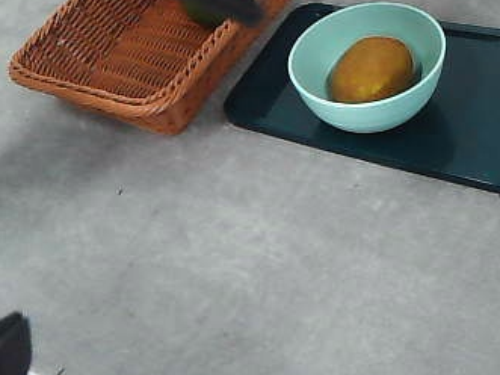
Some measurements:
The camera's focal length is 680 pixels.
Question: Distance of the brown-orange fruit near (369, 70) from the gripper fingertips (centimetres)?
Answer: The gap is 41.6 cm.

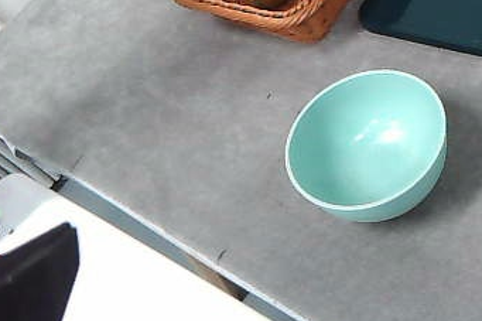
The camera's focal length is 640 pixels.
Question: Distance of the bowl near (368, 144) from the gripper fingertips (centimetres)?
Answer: The gap is 38.6 cm.

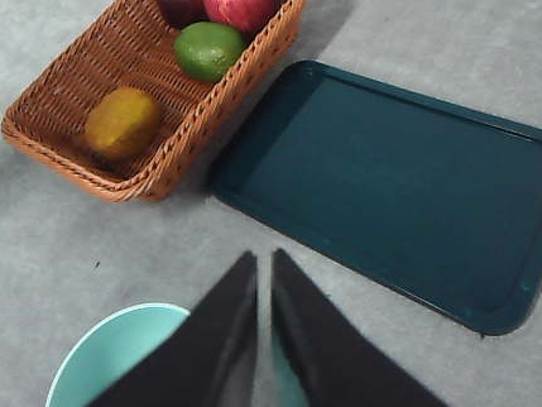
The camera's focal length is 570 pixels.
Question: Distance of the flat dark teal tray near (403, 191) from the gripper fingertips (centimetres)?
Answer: The gap is 33.3 cm.

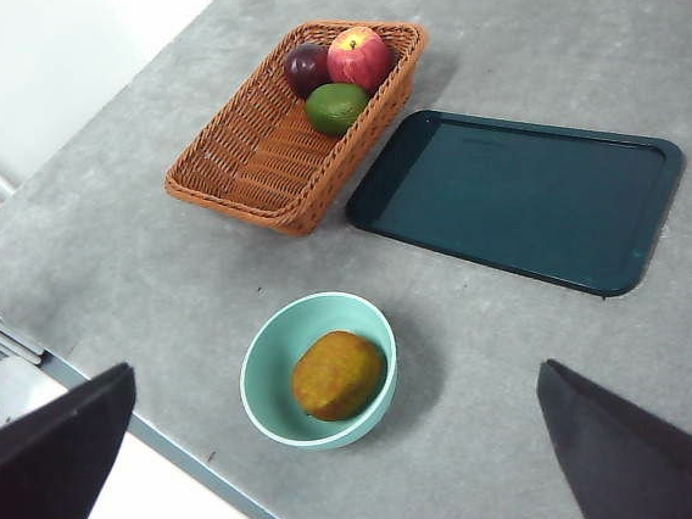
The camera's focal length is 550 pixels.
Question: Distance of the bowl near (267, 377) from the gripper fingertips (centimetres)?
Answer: The gap is 32.4 cm.

